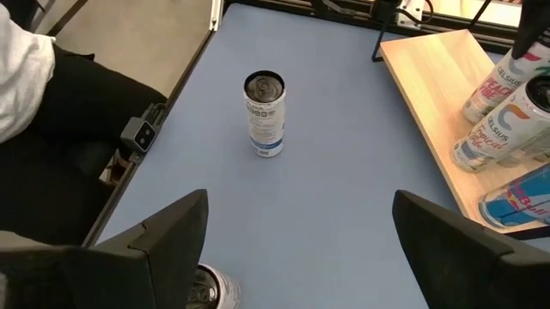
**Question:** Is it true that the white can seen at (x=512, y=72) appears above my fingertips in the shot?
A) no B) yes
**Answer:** B) yes

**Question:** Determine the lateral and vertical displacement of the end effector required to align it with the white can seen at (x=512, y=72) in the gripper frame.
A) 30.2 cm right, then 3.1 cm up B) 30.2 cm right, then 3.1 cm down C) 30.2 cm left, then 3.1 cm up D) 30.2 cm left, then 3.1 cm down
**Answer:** A) 30.2 cm right, then 3.1 cm up

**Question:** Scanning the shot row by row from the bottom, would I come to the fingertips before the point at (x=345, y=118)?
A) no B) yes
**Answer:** B) yes

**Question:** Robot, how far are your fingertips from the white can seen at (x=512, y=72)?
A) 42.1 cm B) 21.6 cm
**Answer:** A) 42.1 cm

